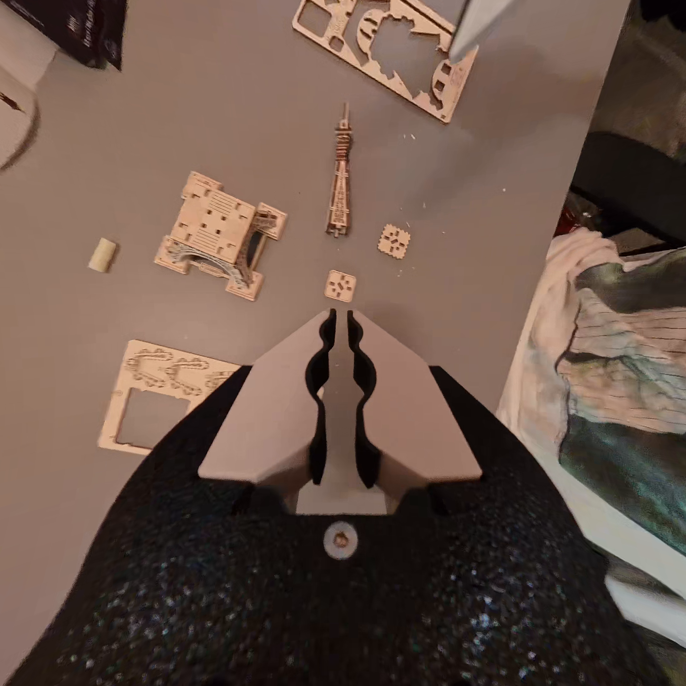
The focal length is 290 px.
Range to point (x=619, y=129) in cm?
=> 118.9
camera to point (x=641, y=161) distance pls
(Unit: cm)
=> 37.1
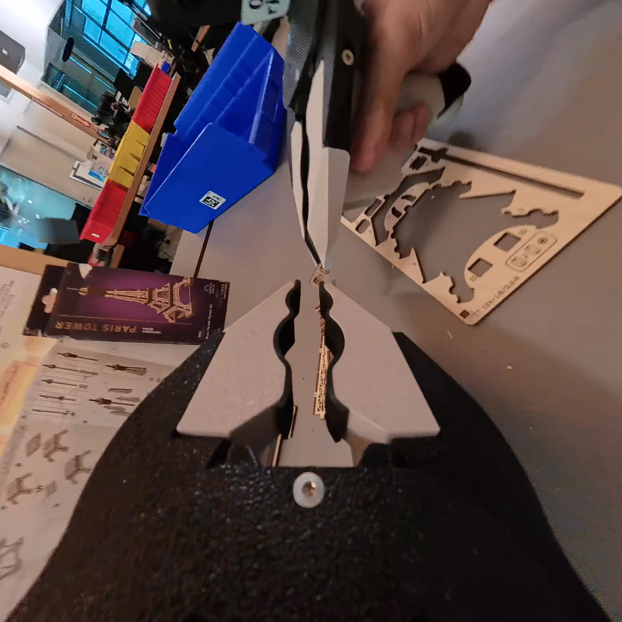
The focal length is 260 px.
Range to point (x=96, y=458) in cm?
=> 30.4
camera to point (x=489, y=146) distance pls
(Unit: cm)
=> 17.6
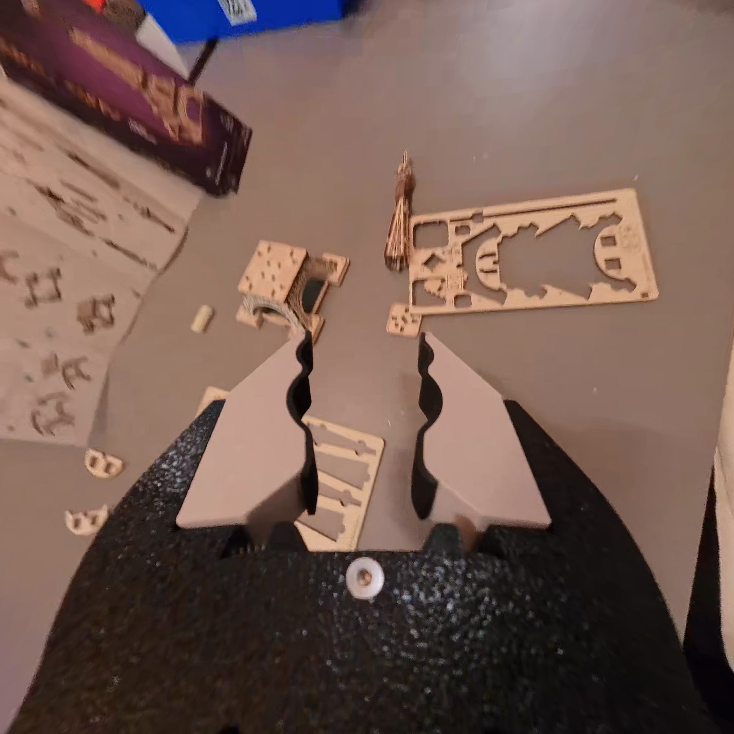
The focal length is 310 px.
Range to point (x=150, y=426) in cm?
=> 28.0
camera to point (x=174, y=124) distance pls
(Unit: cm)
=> 29.7
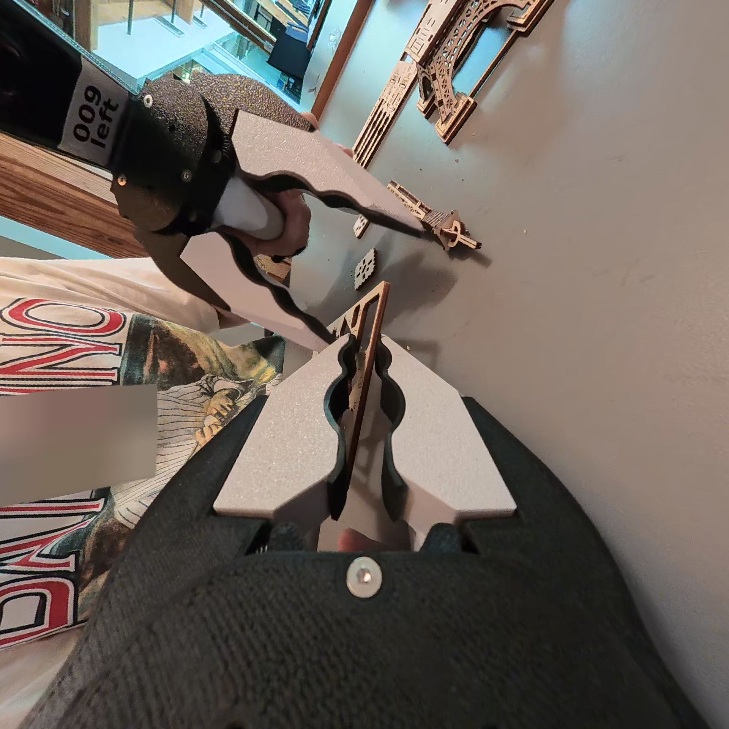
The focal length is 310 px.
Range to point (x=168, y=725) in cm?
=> 3.6
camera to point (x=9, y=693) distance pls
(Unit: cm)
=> 20.0
